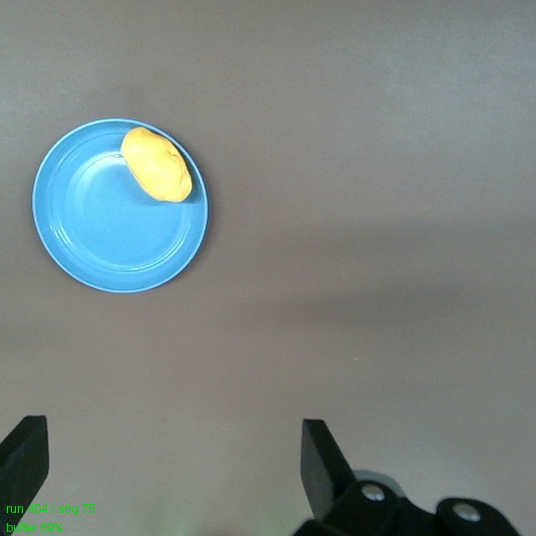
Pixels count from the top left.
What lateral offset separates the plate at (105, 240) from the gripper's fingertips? 10.7 centimetres left
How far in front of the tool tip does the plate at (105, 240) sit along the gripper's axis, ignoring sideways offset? About 36.0 centimetres
